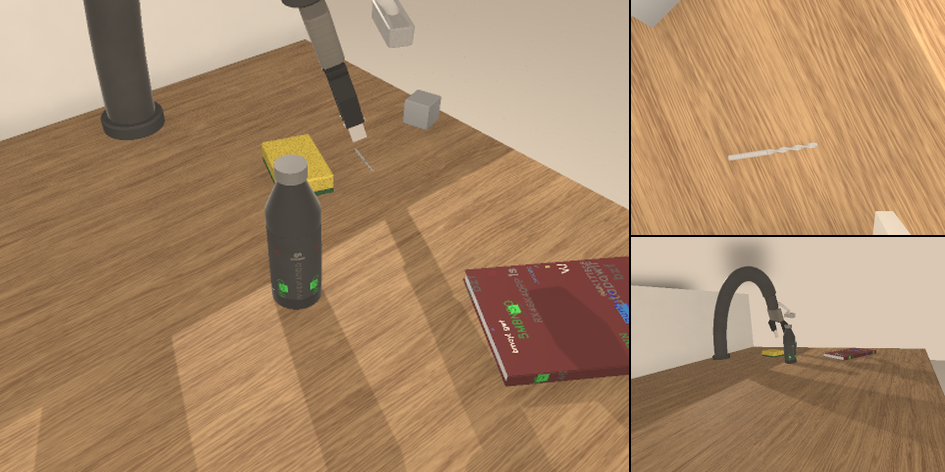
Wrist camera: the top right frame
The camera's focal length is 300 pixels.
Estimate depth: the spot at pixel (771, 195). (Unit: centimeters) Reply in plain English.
I'd estimate 18.9 centimetres.
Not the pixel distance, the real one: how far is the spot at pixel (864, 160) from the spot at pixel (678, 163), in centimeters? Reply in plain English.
I'd say 12.0 centimetres.
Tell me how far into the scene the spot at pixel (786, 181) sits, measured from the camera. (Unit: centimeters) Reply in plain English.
The camera is 18.8 centimetres from the spot at pixel (786, 181).
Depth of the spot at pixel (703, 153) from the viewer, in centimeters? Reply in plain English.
About 19.4 centimetres from the camera.
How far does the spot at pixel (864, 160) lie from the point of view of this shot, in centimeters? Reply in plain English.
I'd say 18.4 centimetres.
